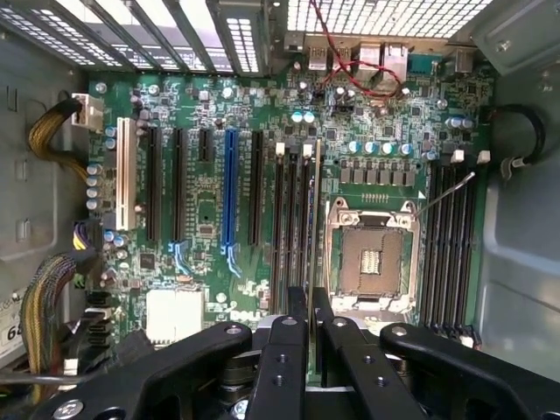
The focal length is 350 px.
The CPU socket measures 3.0 inches across.
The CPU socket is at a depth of 11.1 inches.
